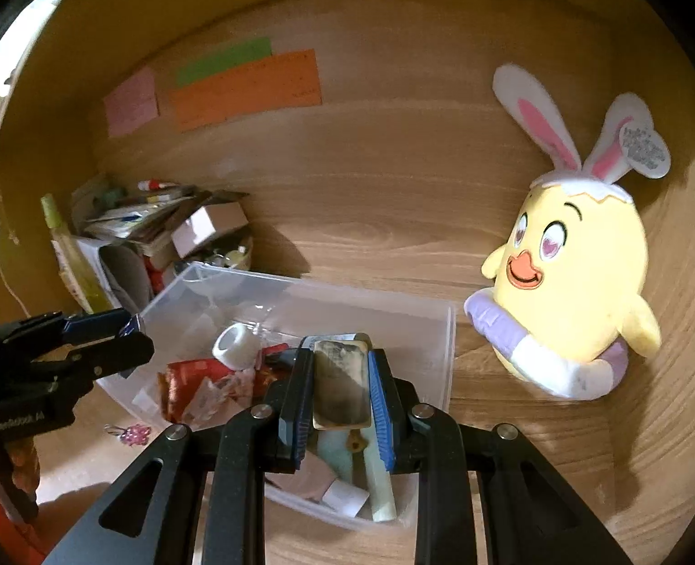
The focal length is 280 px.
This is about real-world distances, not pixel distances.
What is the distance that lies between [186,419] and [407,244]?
28.4 cm

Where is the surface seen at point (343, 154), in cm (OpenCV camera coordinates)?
(-0.3, -13.5, 27.4)

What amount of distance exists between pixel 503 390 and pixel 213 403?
0.240 meters

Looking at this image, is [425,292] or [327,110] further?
[425,292]

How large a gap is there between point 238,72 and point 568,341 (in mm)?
396

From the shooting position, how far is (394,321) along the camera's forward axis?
23.0 cm

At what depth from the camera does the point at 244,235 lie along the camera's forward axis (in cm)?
34.3

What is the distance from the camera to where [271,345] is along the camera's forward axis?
10.73 inches

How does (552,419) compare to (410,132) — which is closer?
(552,419)

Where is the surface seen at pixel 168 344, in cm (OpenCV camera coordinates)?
(-17.6, 6.1, 23.1)

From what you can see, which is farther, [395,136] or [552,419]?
[395,136]

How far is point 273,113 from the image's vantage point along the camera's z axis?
0.852ft

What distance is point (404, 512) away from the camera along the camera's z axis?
138 mm

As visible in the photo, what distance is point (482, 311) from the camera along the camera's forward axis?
19.8 centimetres

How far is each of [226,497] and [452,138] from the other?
298 mm

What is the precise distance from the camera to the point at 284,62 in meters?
0.220

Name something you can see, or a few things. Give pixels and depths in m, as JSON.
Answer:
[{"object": "red packet", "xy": [186, 374], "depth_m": 0.209}]

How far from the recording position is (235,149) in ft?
0.966
